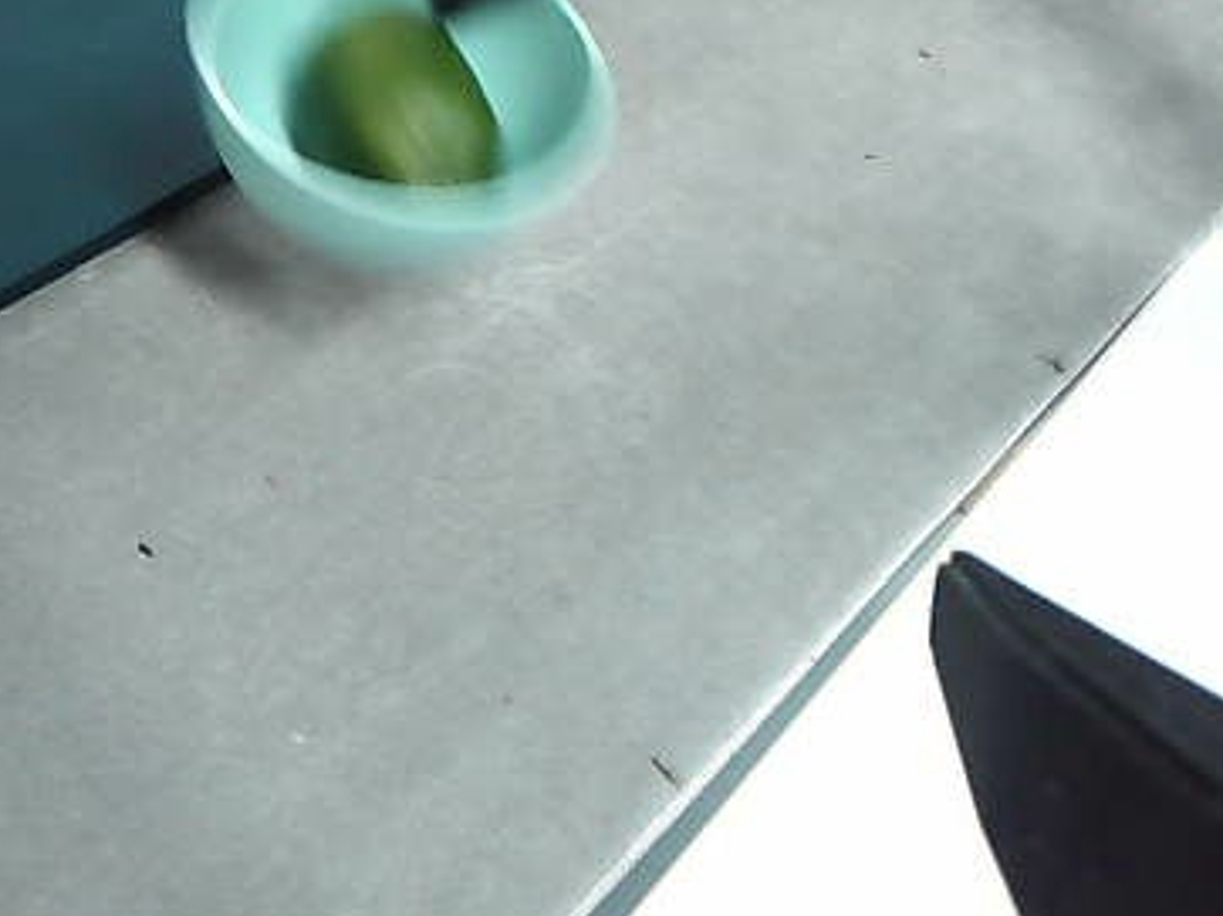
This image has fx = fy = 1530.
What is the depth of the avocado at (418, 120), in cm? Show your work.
Physical size ≈ 6.5 cm
Edge pixels: (343, 24), (465, 181)
Apparent size = √((465 - 343)² + (181 - 24)²) = 199 px
Distance = focal length × physical size / apparent size = 1530 × 6.5 / 199 = 50.0 cm
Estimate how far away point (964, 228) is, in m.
0.582
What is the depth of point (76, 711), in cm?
41.5
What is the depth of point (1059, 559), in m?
0.489
